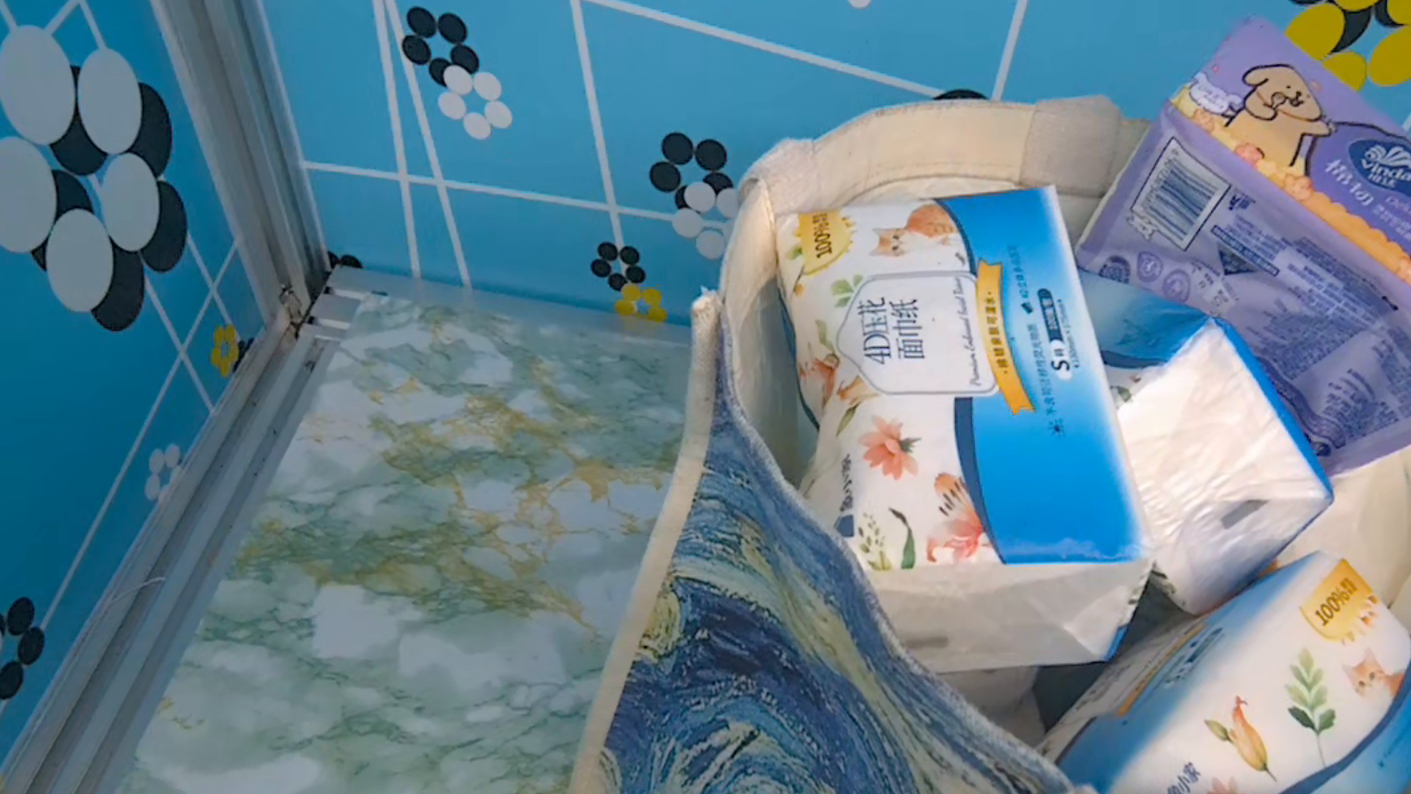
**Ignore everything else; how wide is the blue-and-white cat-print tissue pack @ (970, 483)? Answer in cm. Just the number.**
8.1

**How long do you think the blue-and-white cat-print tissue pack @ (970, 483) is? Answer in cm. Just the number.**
13.8

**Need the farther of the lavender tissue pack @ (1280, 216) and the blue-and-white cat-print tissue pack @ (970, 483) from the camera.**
lavender tissue pack

